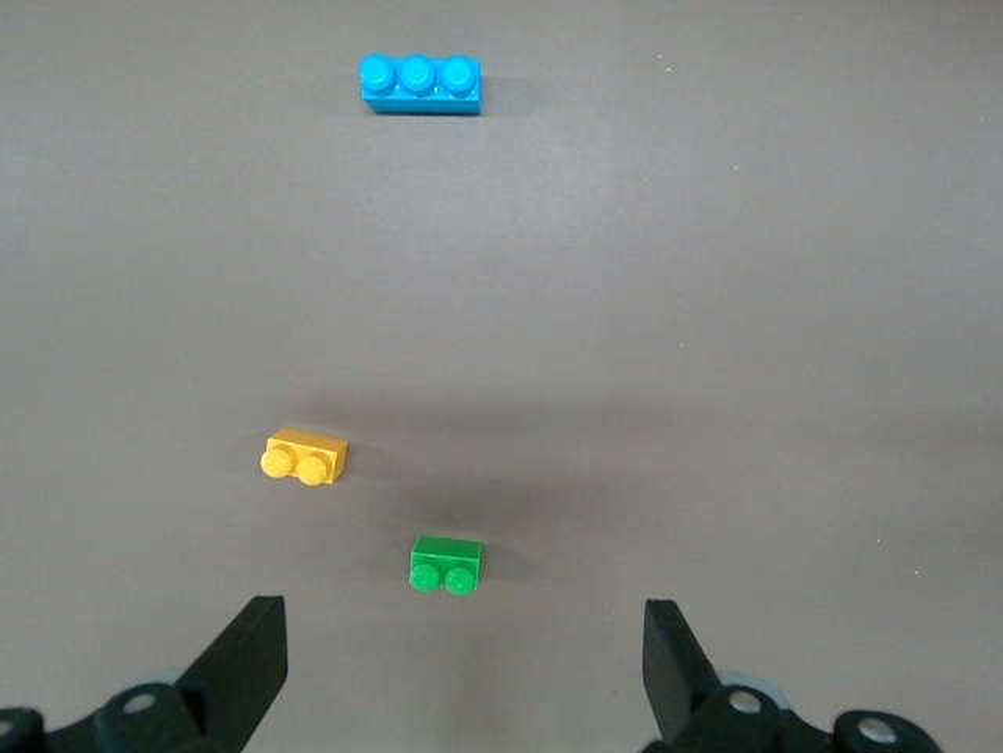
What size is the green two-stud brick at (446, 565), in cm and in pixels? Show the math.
True size ≈ 6.1 cm
Edges: (412, 562), (479, 569)
Size in pixels = √((479 - 412)² + (569 - 562)²) = 67 px
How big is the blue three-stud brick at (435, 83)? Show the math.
True size ≈ 9.2 cm
Edges: (361, 83), (480, 83)
Size in pixels = 480 - 361 = 119 px
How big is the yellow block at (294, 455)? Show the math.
True size ≈ 6.6 cm
Edges: (265, 450), (342, 465)
Size in pixels = √((342 - 265)² + (465 - 450)²) = 78 px
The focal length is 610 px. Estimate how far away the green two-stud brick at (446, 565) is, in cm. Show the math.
Distance = focal length × true size / size in pixels = 610 × 6.1 / 67 = 55.5 cm
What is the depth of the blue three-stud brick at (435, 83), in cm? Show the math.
Distance = focal length × true size / size in pixels = 610 × 9.2 / 119 = 47.2 cm
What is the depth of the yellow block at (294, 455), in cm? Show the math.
Distance = focal length × true size / size in pixels = 610 × 6.6 / 78 = 51.6 cm
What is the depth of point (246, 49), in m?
0.51
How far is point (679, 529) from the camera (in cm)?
59.0
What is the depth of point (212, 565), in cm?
59.8
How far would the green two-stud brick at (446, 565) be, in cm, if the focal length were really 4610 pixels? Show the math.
Distance = focal length × true size / size in pixels = 4610 × 6.1 / 67 = 419.7 cm
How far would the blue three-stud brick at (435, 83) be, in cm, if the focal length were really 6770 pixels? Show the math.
Distance = focal length × true size / size in pixels = 6770 × 9.2 / 119 = 523.4 cm
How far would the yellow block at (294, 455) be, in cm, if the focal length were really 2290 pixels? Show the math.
Distance = focal length × true size / size in pixels = 2290 × 6.6 / 78 = 193.8 cm
